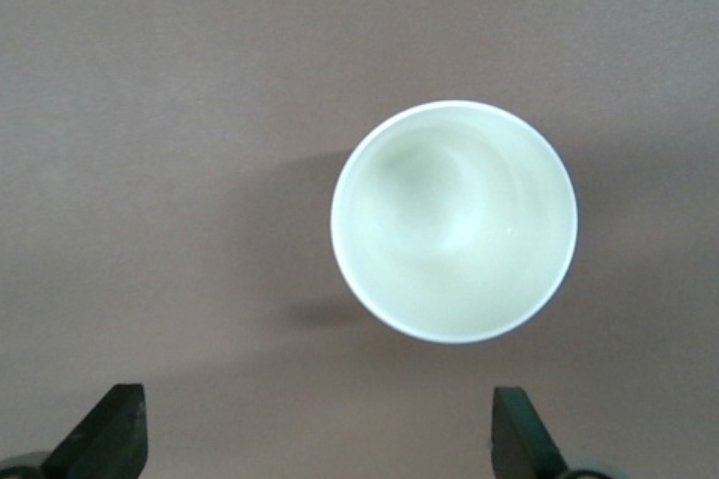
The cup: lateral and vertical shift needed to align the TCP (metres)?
You'd go 0.054 m right and 0.049 m up.
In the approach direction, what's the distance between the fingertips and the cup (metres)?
0.103 m along the approach axis.
